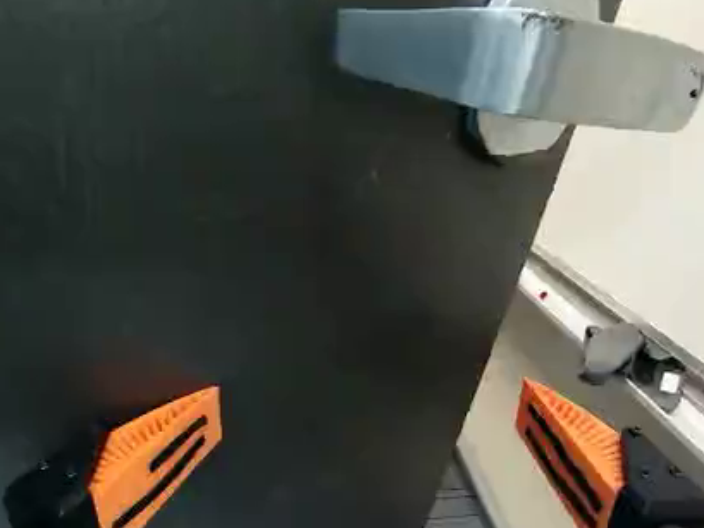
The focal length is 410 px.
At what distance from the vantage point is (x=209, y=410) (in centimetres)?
15.5

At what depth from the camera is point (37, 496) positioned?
0.104m

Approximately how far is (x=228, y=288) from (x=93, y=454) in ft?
0.223

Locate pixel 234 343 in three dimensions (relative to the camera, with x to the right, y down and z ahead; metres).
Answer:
(-0.044, 0.030, 0.149)

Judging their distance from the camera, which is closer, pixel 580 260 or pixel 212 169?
pixel 212 169

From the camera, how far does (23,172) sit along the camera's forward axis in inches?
4.63

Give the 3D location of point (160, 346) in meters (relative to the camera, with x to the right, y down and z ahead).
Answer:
(-0.067, 0.029, 0.141)

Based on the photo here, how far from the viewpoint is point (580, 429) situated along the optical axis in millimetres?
135

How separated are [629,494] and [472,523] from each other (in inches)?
43.57

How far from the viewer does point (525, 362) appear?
1031 millimetres

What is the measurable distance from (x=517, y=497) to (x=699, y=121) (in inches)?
34.20

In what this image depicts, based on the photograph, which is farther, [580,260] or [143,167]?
[580,260]

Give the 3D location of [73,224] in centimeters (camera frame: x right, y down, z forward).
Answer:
(-8.4, -1.2, 12.3)

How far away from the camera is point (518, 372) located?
1.052 meters

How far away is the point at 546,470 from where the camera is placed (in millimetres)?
149

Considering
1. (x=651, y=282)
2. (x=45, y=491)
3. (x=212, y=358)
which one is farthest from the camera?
(x=651, y=282)

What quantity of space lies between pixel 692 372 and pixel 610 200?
0.972ft

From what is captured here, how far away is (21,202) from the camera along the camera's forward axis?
0.118 metres

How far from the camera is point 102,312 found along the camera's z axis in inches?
5.17

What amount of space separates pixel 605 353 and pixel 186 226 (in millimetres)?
594

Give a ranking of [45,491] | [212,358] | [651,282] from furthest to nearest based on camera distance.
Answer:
[651,282], [212,358], [45,491]

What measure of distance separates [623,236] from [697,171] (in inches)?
5.19

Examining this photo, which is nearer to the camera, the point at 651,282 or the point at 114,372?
the point at 114,372
